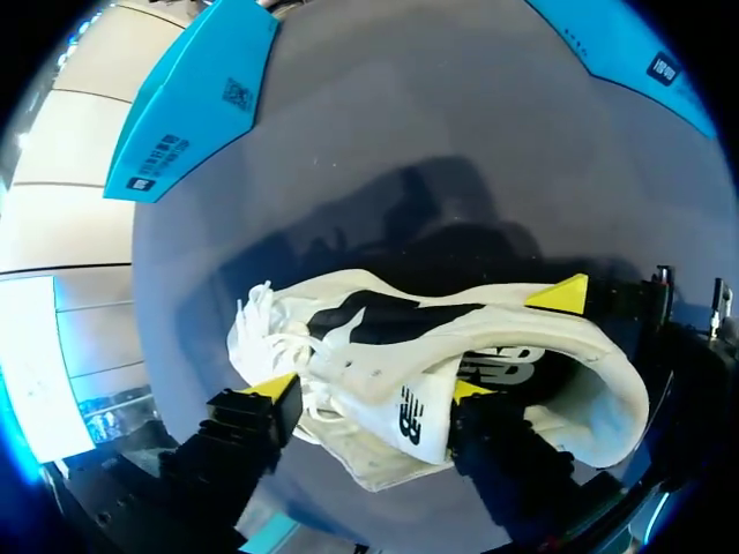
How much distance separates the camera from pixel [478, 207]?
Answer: 16.2 centimetres
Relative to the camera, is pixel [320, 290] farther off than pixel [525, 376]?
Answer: yes
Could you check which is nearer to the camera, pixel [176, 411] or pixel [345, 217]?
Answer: pixel [345, 217]
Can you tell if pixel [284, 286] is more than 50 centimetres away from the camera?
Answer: no
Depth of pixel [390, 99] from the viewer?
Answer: 17.8 centimetres
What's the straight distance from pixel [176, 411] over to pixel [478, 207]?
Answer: 70.4 centimetres
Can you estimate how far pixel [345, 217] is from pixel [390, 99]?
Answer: 12.2 centimetres
